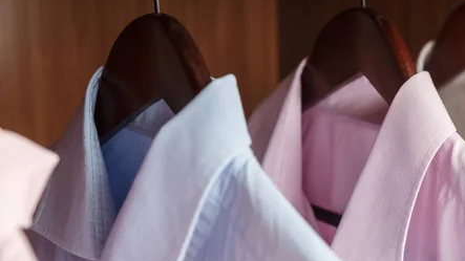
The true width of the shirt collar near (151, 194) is 15 centimeters.
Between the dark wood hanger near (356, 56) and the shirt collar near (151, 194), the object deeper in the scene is the dark wood hanger.
